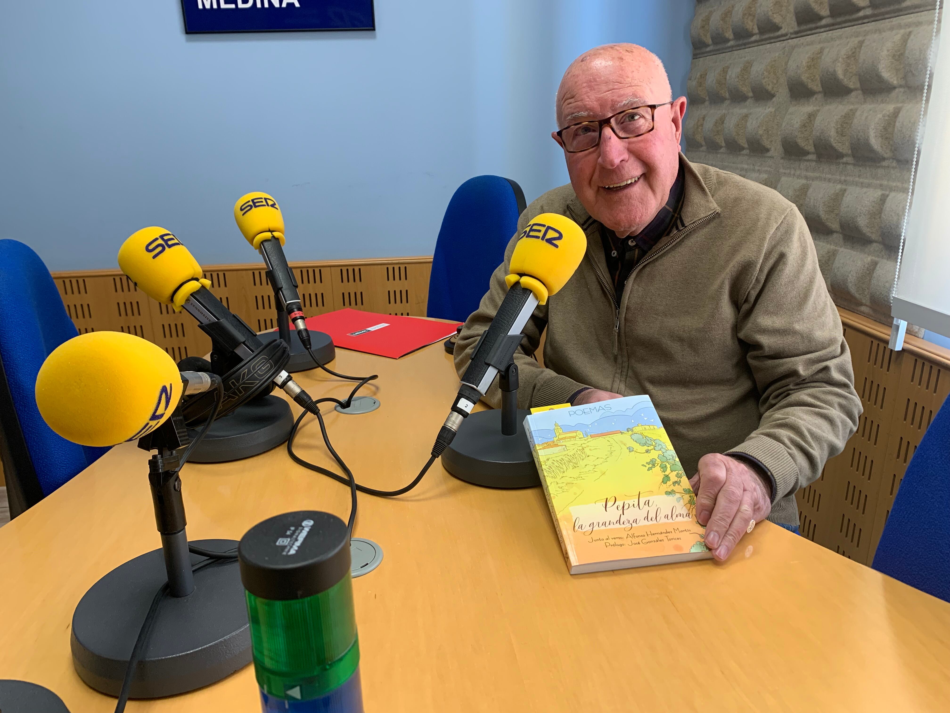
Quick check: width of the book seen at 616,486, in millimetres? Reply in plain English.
The real-world width of the book seen at 616,486 is close to 141 millimetres.
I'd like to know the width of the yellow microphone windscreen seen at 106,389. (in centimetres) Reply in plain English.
The span of the yellow microphone windscreen seen at 106,389 from edge to edge is 9.3 centimetres.
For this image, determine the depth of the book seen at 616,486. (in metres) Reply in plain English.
The book seen at 616,486 has a depth from the camera of 0.831 metres.
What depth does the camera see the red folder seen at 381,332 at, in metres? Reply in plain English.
The z-distance from the camera to the red folder seen at 381,332 is 1.492 metres.
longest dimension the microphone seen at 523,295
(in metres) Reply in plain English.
The object referred to as the microphone seen at 523,295 is roughly 0.274 metres long.
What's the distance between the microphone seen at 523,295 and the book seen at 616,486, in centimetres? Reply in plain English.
From the microphone seen at 523,295 to the book seen at 616,486 it is 21.2 centimetres.
